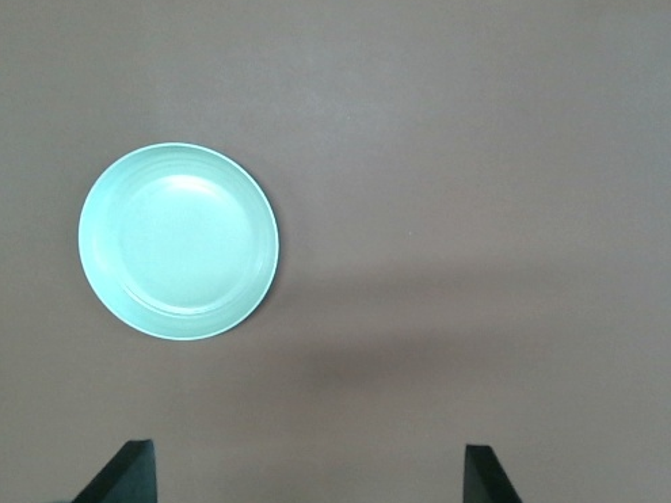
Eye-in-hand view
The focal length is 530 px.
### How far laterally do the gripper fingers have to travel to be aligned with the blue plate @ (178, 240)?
16.1 cm to the left

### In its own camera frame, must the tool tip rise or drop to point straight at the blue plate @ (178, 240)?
up

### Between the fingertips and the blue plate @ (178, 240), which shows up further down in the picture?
the fingertips

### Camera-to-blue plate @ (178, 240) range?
54.0 cm

